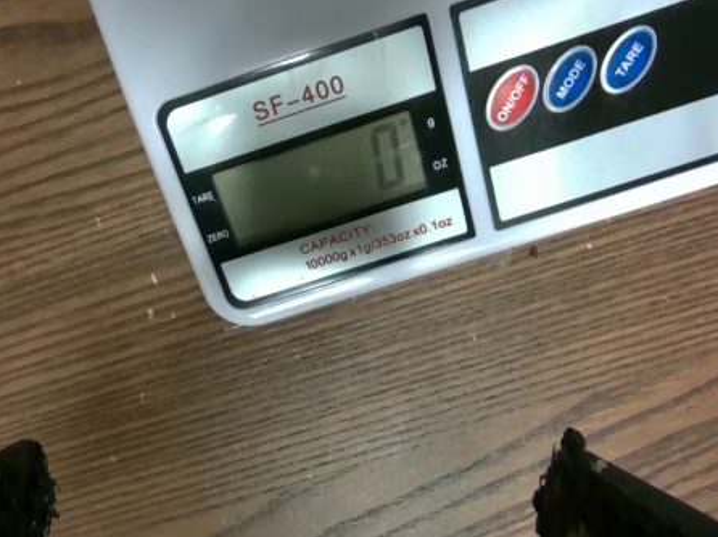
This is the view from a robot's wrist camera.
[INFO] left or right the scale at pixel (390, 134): right
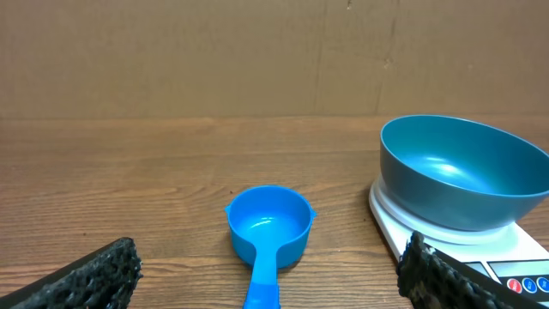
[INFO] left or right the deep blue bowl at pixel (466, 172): right
